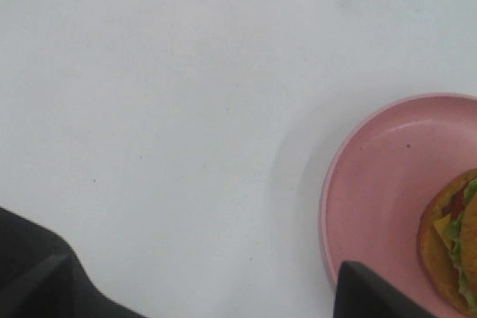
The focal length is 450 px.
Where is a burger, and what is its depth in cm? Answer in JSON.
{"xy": [469, 248], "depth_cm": 26.1}
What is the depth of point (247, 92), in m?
0.358
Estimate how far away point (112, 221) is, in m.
0.323
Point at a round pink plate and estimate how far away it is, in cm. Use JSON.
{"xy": [371, 181], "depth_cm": 33.4}
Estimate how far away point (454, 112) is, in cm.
34.5
